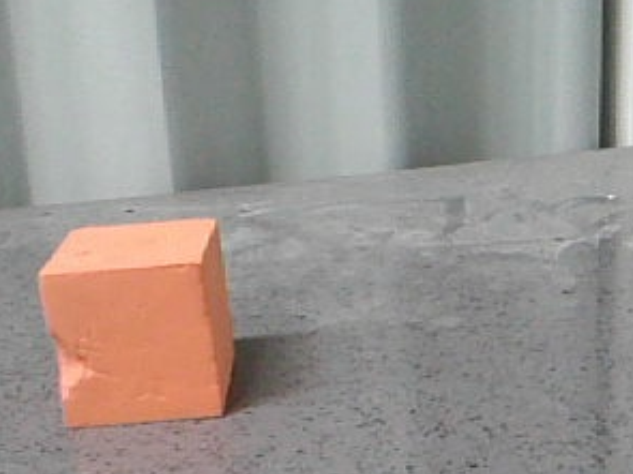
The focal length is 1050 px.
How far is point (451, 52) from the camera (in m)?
0.701
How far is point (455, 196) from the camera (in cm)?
65.3
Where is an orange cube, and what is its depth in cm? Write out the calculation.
Position in the image: (134, 294)
Edges: (129, 226), (145, 421)
Size in pixels = √((145 − 129)² + (421 − 226)²) = 196 px
Actual size ≈ 7.7 cm
Depth = focal length × actual size ÷ size in pixels = 1050 × 7.7 ÷ 196 = 41.2 cm
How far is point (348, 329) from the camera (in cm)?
46.6
